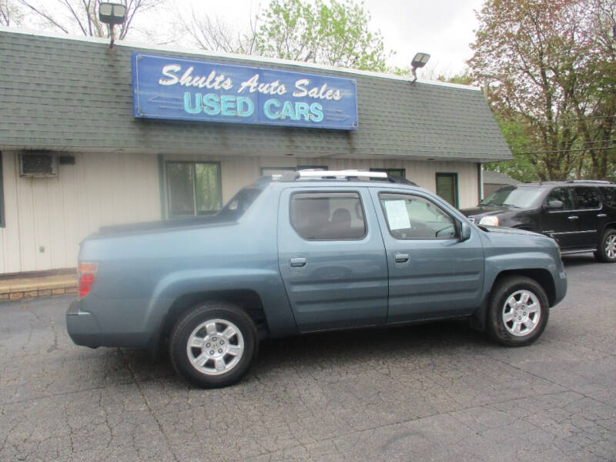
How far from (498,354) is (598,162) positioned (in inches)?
1186

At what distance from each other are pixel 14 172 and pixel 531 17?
28.0m

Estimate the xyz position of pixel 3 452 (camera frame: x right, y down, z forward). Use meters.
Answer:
(-1.98, 1.44, 3.14)

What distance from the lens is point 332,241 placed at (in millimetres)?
4465

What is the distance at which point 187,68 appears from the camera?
989 cm

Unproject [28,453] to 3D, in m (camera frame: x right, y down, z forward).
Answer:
(-1.80, 1.44, 3.12)

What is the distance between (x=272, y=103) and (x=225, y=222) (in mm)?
7003

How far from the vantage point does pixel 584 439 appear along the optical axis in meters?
3.21

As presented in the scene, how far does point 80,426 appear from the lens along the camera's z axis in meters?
3.49

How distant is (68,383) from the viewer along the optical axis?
432 centimetres

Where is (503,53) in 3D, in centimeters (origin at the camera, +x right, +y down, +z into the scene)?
(1169, -1059, 2886)

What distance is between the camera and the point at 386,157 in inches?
506

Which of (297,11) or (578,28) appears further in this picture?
(297,11)

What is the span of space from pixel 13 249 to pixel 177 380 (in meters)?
6.91

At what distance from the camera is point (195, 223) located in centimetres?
442

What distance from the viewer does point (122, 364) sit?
476cm

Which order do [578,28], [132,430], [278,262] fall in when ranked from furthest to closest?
[578,28]
[278,262]
[132,430]

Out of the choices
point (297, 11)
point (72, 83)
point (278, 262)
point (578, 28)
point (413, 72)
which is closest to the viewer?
point (278, 262)

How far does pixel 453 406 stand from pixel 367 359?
48.5 inches

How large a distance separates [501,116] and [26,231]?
92.6 feet

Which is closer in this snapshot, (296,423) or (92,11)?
(296,423)

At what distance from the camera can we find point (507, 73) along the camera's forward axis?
94.3 ft

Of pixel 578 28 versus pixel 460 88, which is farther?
pixel 578 28
